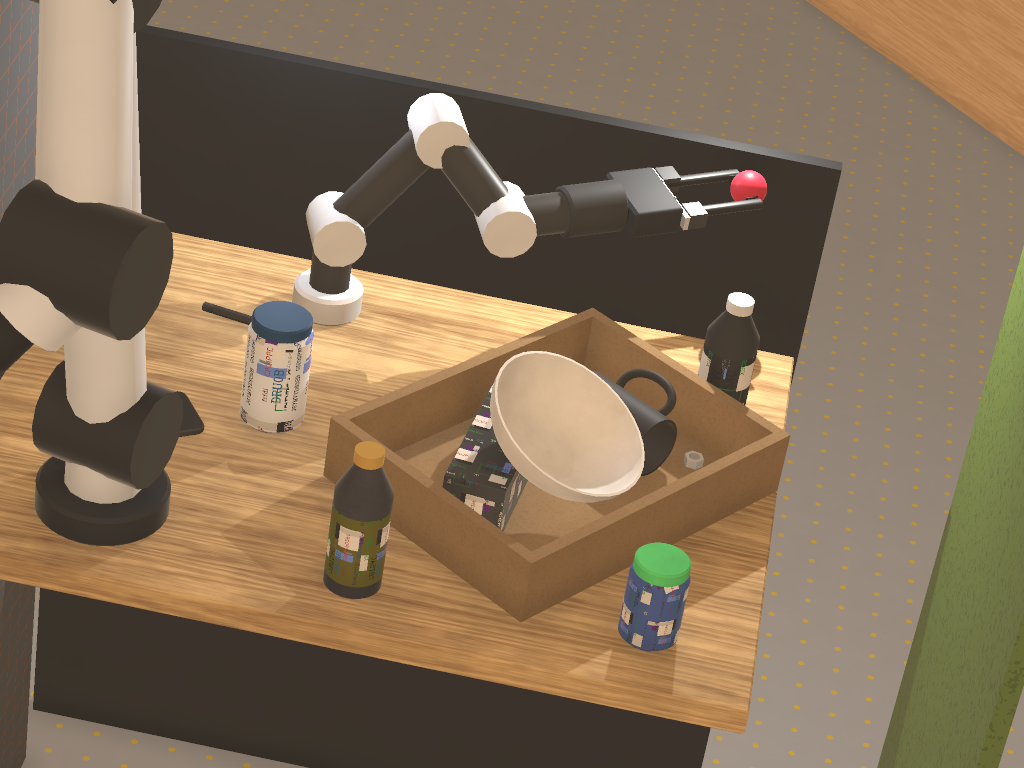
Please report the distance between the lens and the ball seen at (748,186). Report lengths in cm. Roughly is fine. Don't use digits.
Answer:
Three hundred twenty-one centimetres
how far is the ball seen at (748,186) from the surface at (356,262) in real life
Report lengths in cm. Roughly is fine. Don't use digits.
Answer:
Fifty-two centimetres
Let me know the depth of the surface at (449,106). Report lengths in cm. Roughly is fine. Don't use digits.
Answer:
Three hundred ten centimetres
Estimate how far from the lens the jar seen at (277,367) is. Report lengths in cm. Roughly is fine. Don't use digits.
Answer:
Two hundred ninety-four centimetres
